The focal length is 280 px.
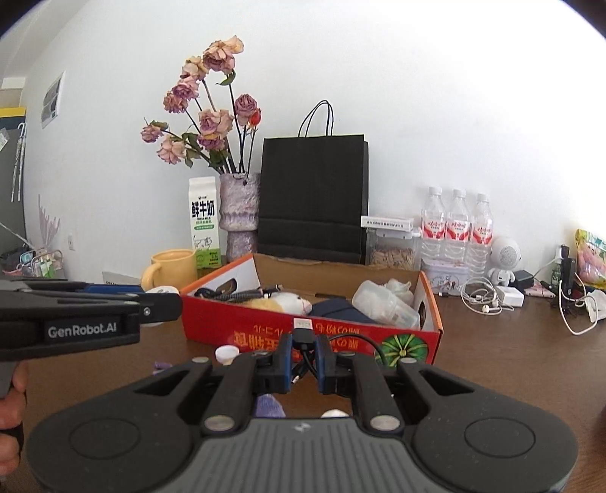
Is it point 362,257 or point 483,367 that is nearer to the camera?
point 483,367

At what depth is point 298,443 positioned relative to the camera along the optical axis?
4.9cm

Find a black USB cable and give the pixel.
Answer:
(303, 334)

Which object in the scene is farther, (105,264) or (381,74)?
(105,264)

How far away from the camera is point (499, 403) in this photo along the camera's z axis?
53mm

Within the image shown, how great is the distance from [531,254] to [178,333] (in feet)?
2.71

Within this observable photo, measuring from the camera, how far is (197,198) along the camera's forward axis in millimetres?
649

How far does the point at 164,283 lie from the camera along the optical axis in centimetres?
49.9

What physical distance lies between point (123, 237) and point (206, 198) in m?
0.65

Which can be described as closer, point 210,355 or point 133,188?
point 210,355

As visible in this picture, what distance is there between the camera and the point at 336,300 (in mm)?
431

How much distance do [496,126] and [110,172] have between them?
1.42 metres

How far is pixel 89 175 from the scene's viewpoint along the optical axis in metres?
1.03

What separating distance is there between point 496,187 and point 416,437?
0.73 metres

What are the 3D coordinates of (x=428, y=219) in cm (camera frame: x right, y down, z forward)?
(29.4, -12.7, 61.3)

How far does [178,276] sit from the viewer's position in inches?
19.94

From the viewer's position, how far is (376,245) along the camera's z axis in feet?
1.98

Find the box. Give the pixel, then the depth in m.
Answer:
(242, 330), 0.333 m

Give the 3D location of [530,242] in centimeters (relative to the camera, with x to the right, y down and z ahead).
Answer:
(59.9, -8.2, 56.2)
